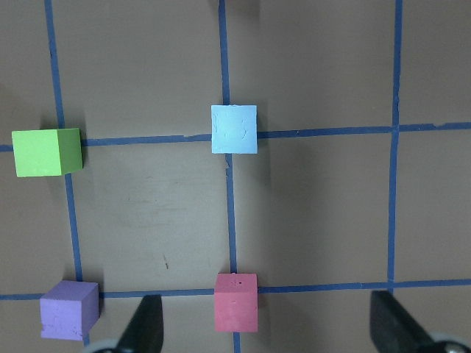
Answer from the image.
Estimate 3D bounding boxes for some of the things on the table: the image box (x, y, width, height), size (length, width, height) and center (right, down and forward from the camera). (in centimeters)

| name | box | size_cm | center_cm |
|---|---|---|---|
| green cube | [12, 128, 70, 49] | [6.7, 6.0, 6.1] | [-25.7, -3.5, 47.8] |
| pink cube | [214, 274, 44, 58] | [7.0, 6.1, 5.0] | [0.1, 18.5, 50.9] |
| purple cube | [40, 281, 59, 59] | [6.7, 6.7, 5.6] | [-24.5, 19.8, 51.6] |

